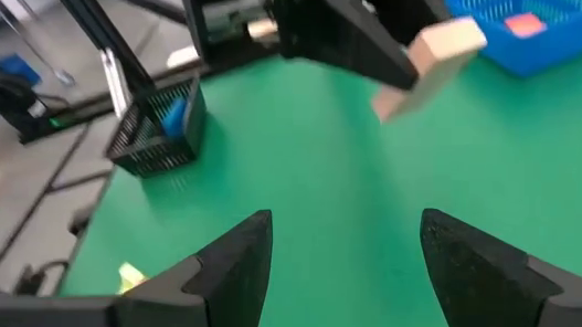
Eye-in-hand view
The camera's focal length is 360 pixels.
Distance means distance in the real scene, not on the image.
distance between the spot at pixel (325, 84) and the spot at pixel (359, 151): 15.3 cm
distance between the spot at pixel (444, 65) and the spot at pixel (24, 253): 208.9 cm
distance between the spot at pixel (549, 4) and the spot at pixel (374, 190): 32.5 cm
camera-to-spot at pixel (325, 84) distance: 48.9 cm
